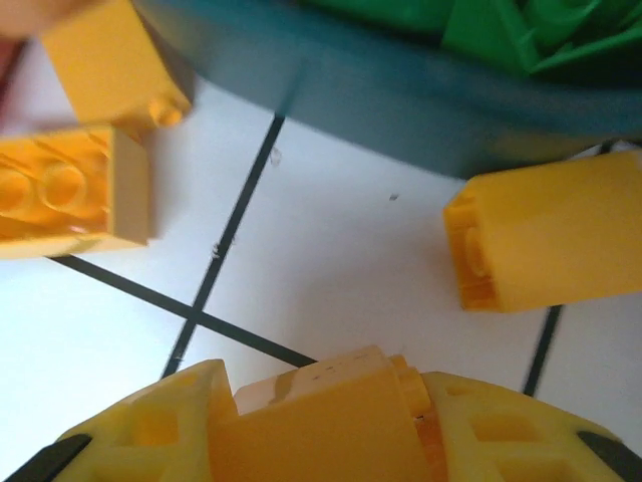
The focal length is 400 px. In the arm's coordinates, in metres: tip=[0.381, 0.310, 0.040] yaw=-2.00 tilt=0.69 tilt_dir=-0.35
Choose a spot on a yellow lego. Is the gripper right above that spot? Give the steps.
Yellow lego: pixel (70, 191)
Spot straight below the gripper: (329, 391)
Gap right in the image ≈ -0.072 m
Gap up in the image ≈ 0.054 m
Image right, in the arm's axes = (cos(yaw), sin(yaw)) = (cos(-2.00), sin(-2.00)) = (-0.416, -0.909)
Image up, in the arm's axes = (-sin(yaw), cos(yaw)) = (0.909, -0.416)
Move = gap right * image right + gap up * image up = -0.072 * (-0.416, -0.909) + 0.054 * (0.909, -0.416) = (0.079, 0.043) m
New position = tip + move = (0.381, 0.310) + (0.079, 0.043) = (0.460, 0.353) m
Length of the move = sqrt(0.079^2 + 0.043^2) = 0.090 m
Lined up (within 0.02 m)? 0.090 >= 0.02, so no
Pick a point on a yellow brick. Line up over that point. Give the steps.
Yellow brick: pixel (321, 397)
Spot straight below the gripper: (329, 391)
Gap right in the image ≈ 0.000 m
Gap up in the image ≈ 0.002 m
Image right, in the arm's axes = (cos(yaw), sin(yaw)) = (cos(-2.00), sin(-2.00)) = (-0.416, -0.909)
Image up, in the arm's axes = (-sin(yaw), cos(yaw)) = (0.909, -0.416)
Move = gap right * image right + gap up * image up = 0.000 * (-0.416, -0.909) + 0.002 * (0.909, -0.416) = (0.002, -0.001) m
New position = tip + move = (0.381, 0.310) + (0.002, -0.001) = (0.383, 0.309) m
Length of the move = sqrt(0.002^2 + (-0.001)^2) = 0.002 m
Lined up before moving (within 0.02 m)? 0.002 < 0.02, so yes
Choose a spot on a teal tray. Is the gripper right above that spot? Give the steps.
Teal tray: pixel (401, 110)
Spot straight below the gripper: (329, 391)
Gap right in the image ≈ 0.017 m
Gap up in the image ≈ 0.054 m
Image right, in the arm's axes = (cos(yaw), sin(yaw)) = (cos(-2.00), sin(-2.00)) = (-0.416, -0.909)
Image up, in the arm's axes = (-sin(yaw), cos(yaw)) = (0.909, -0.416)
Move = gap right * image right + gap up * image up = 0.017 * (-0.416, -0.909) + 0.054 * (0.909, -0.416) = (0.042, -0.038) m
New position = tip + move = (0.381, 0.310) + (0.042, -0.038) = (0.423, 0.272) m
Length of the move = sqrt(0.042^2 + (-0.038)^2) = 0.057 m
Lined up (within 0.02 m)? 0.057 >= 0.02, so no
